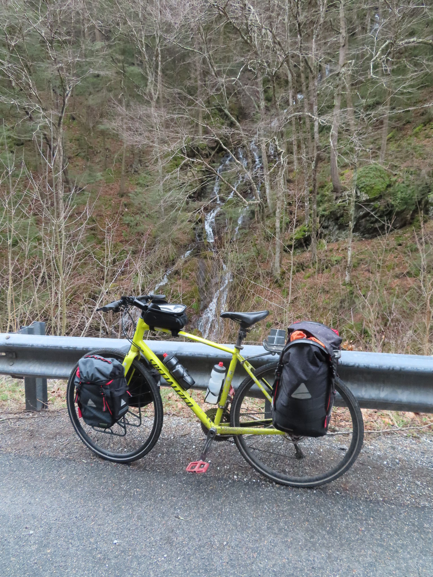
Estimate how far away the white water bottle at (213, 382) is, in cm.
231.0
